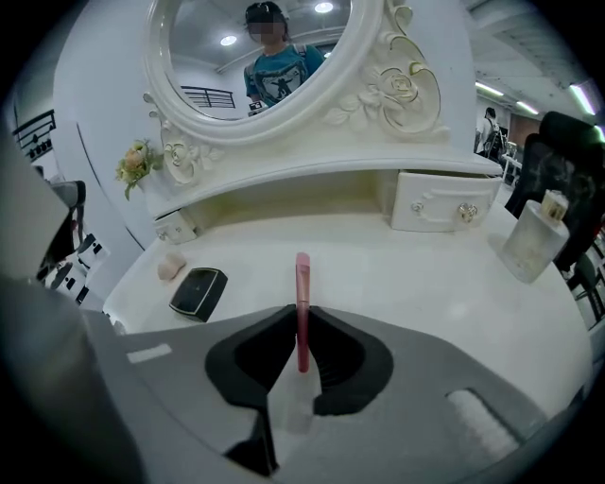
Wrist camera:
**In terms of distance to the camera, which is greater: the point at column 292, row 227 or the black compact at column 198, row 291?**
The point at column 292, row 227, by depth.

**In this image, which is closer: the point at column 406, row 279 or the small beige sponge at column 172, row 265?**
The nearer one is the point at column 406, row 279.

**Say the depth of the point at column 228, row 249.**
0.23 m from the camera.

